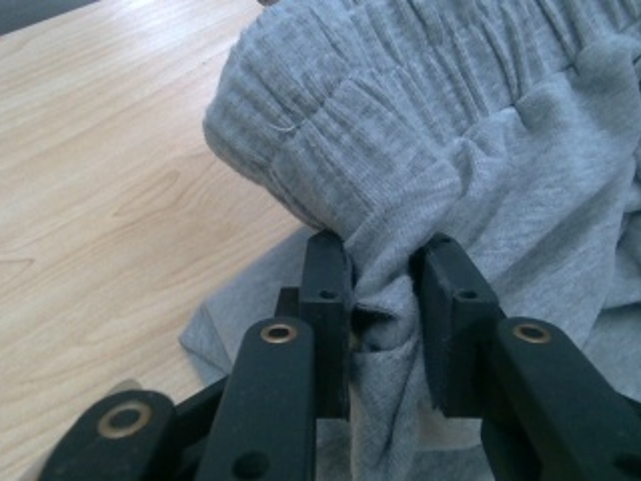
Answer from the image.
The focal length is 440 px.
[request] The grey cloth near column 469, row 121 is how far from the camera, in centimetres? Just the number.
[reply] 10.8
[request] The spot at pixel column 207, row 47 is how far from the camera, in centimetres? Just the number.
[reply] 28.4
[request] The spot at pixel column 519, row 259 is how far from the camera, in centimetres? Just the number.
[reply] 10.1
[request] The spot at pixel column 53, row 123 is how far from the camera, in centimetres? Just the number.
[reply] 24.2
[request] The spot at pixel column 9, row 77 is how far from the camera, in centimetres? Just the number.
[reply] 26.7
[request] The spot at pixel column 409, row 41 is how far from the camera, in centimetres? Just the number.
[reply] 10.2
